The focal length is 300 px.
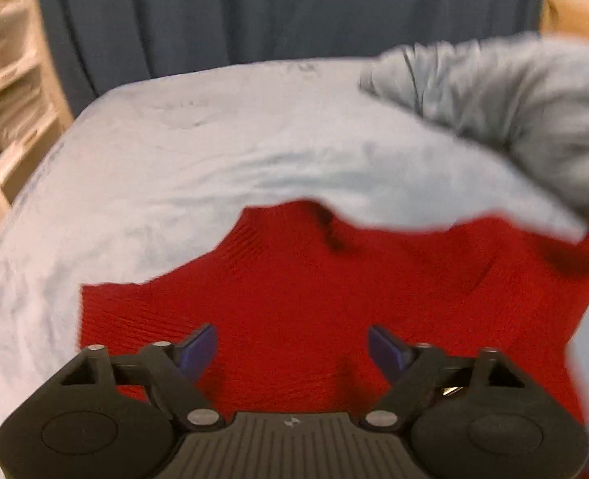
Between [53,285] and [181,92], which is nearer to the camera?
[53,285]

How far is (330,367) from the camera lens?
0.677ft

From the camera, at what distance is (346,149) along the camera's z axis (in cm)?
49.7

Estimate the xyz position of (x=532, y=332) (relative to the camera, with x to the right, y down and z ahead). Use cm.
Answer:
(21.5, 8.0, 20.4)

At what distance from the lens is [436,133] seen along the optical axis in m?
0.553

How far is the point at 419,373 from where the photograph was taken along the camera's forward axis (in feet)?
0.256

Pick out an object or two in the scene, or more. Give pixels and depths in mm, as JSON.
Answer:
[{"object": "red ribbed sweater", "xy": [344, 305], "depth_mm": 251}]

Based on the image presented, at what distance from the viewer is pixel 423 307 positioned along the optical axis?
0.795 ft

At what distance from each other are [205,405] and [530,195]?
0.570 m

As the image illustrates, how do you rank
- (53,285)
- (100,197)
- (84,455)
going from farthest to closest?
(100,197) → (53,285) → (84,455)

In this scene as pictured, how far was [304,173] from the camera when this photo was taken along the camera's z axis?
445 millimetres

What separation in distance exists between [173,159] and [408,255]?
0.419 m

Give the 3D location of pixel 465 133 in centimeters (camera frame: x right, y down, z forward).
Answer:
(33.3, -20.9, 50.6)

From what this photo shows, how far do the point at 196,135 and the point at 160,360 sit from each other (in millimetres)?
554

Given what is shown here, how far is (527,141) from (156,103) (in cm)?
86.7

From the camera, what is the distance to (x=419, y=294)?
0.828ft

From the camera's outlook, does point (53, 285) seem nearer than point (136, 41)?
Yes

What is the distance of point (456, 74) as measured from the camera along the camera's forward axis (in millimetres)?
488
